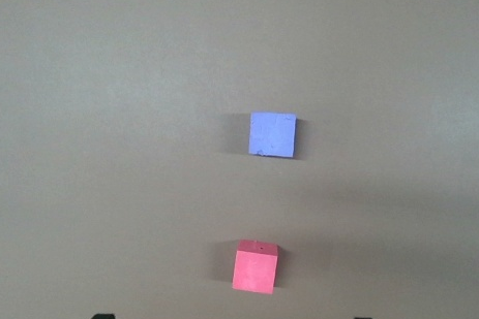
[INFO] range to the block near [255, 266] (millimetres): 580
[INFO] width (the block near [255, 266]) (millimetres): 58
